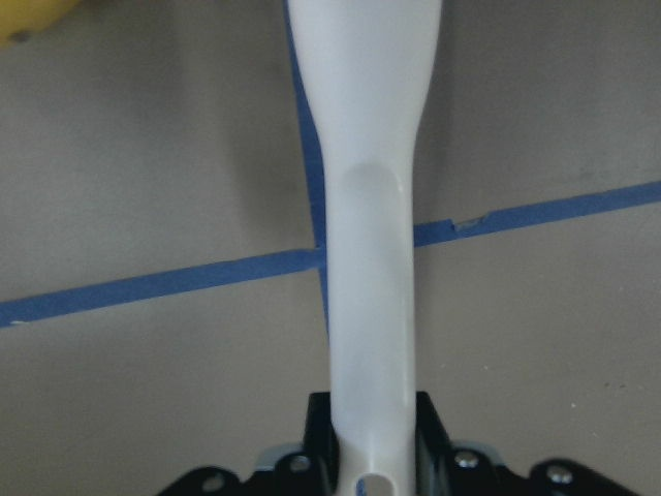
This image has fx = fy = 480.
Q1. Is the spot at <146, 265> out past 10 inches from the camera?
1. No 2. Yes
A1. 1. No

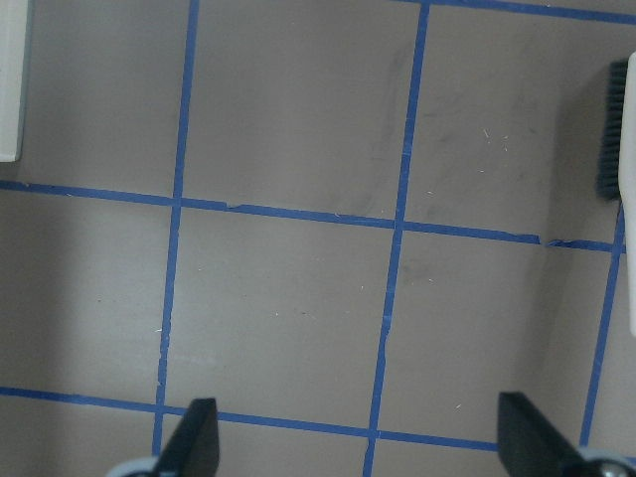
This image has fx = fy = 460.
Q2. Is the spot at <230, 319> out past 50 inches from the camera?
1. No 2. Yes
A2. 1. No

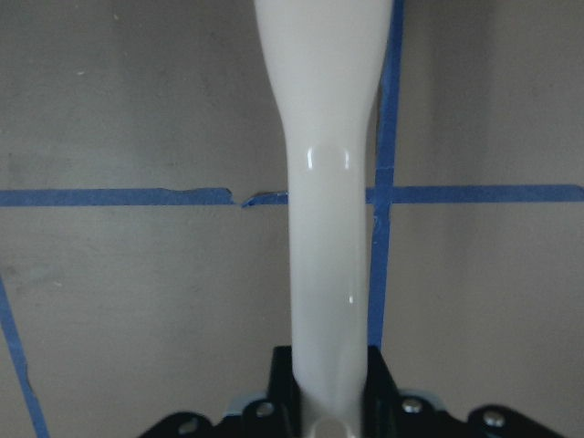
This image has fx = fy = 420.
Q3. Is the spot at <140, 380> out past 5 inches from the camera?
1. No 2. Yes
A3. 2. Yes

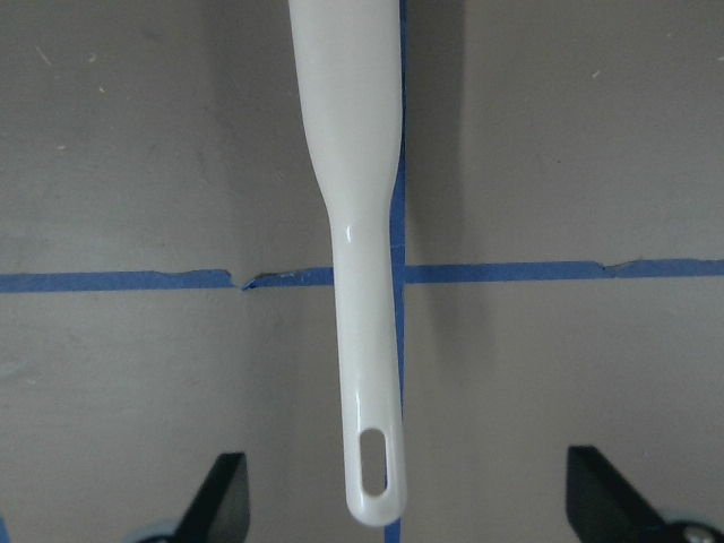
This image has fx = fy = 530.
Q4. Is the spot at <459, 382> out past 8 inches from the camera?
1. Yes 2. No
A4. 1. Yes

